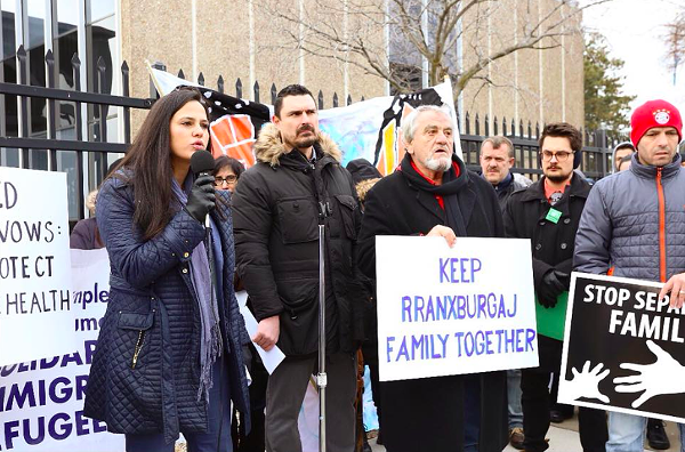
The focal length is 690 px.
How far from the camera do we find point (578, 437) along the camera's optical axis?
16.9ft

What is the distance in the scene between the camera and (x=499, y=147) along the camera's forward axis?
5.51m

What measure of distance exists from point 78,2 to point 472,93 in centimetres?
940

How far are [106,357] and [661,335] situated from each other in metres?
2.59

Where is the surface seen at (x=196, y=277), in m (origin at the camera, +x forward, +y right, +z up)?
(2.69, -0.56, -0.20)

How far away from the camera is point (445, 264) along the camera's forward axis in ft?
10.8

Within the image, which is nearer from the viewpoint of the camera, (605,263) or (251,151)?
(605,263)

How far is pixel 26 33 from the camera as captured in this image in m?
11.1

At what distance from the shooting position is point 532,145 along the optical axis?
25.3 ft

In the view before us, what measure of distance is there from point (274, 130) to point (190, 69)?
29.0 ft

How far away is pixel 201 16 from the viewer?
12.0 metres

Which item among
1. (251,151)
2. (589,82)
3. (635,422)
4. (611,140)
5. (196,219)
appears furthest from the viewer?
(589,82)

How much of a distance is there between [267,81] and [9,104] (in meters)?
4.42

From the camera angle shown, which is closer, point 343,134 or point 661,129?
point 661,129

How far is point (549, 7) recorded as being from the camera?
17422 mm

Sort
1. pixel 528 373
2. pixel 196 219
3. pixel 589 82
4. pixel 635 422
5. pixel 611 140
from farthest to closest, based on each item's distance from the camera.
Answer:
pixel 589 82, pixel 611 140, pixel 528 373, pixel 635 422, pixel 196 219

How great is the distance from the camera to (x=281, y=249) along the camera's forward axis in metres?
3.62

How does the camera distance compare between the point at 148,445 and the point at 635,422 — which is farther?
the point at 635,422

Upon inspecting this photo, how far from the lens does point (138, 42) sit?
11258mm

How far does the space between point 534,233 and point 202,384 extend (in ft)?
8.61

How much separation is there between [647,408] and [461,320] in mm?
1029

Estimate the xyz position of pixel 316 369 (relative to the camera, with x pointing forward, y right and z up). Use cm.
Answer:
(382, -14, -79)

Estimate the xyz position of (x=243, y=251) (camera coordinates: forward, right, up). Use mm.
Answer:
(3529, -503, -131)
